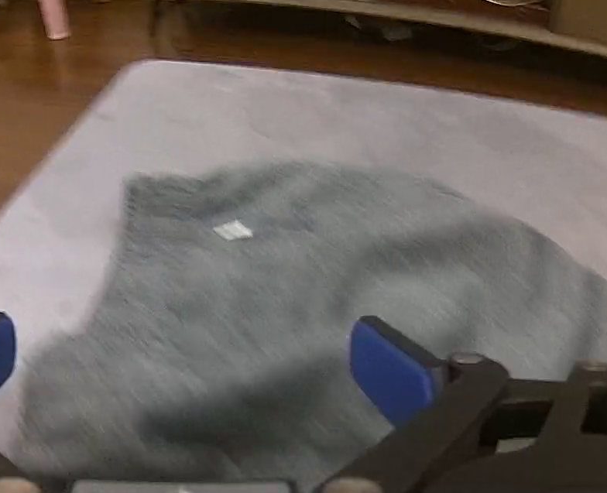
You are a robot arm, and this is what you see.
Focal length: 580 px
Is the spot at (472,217) farther from the camera than the spot at (558,99)?
No

What distance is there between the grey garment located at (296,284) and the spot at (472,217)? Measure in m. Reply in plain English.
That's roughly 0.119 m.

which is nearer, the spot at (505,68) or the spot at (25,252)
Reply in plain English.
Going with the spot at (25,252).

